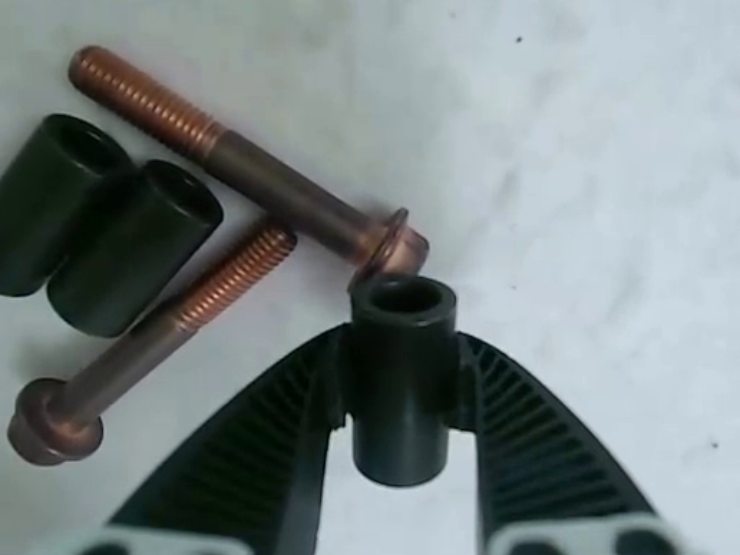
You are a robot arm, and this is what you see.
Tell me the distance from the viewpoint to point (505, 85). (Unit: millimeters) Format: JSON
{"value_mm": 129}
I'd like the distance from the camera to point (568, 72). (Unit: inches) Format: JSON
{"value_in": 5.0}
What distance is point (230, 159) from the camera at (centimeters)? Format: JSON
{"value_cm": 12.6}
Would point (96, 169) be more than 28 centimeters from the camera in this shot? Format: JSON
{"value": false}
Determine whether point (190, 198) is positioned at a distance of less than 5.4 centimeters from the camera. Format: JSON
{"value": false}
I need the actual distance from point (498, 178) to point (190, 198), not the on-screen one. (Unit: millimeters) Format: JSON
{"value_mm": 63}
